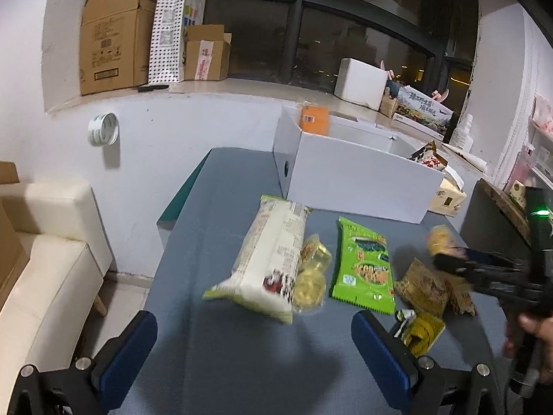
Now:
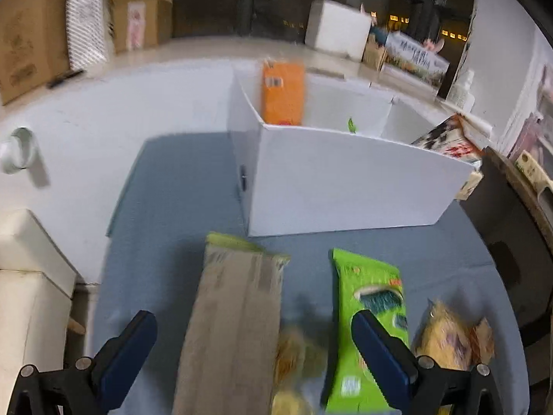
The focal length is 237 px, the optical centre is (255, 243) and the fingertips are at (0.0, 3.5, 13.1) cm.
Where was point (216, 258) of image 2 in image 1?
[268, 202]
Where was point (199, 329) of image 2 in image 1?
[257, 224]
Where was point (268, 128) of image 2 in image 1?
[306, 134]
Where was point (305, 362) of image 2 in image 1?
[319, 253]
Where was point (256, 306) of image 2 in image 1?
[291, 220]
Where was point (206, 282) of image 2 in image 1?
[262, 209]
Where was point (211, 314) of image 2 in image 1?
[265, 219]
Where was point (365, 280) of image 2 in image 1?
[359, 233]
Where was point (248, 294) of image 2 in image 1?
[287, 215]
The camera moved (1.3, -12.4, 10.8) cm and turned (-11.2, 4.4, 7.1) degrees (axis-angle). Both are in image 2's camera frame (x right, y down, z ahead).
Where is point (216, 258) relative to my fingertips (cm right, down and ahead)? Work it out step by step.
In image 1: (268, 202)
Lens distortion: small
Without the rotation = (268, 202) rotated by (11.2, -4.4, -7.1) degrees = (242, 152)
Shift in y = 152 - 258 = -106 px
Pixels from centre = 152 - 243 = -91 px
Depth = (focal length * move down - pixels from centre * move ahead) / shift = (237 * (-12.4) - (-91) * 10.8) / (-106) = (-2938.8 - (-982.8)) / (-106) = -1956 / (-106) = 18.5 cm
Right of the camera = (x - centre x) * depth / focal length = (216 - 255) * 18.5 / 237 = -3.0 cm
Down from the camera = (y - centre y) * depth / focal length = (258 - 243) * 18.5 / 237 = 1.2 cm
From the fingertips = (right, down, depth) - fingertips = (-3.0, 1.2, 18.5) - (0.0, 3.5, 13.1) = (-3.0, -2.3, 5.4) cm
Between the fingers? no
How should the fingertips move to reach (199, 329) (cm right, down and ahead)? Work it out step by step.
In image 1: (257, 224)
Lens distortion: small
Without the rotation = (257, 224) rotated by (11.2, -4.4, -7.1) degrees = (233, 177)
Shift in y = 177 - 329 = -152 px
Pixels from centre = 177 - 243 = -66 px
Depth = (focal length * move down - pixels from centre * move ahead) / shift = (237 * (-12.4) - (-66) * 10.8) / (-152) = (-2938.8 - (-712.8)) / (-152) = -2226 / (-152) = 14.6 cm
Right of the camera ≈ -3.7 cm
Down from the camera ≈ 5.7 cm
From the fingertips = (right, down, depth) - fingertips = (-3.7, 5.7, 14.6) - (0.0, 3.5, 13.1) = (-3.7, 2.2, 1.5) cm
Between the fingers? no
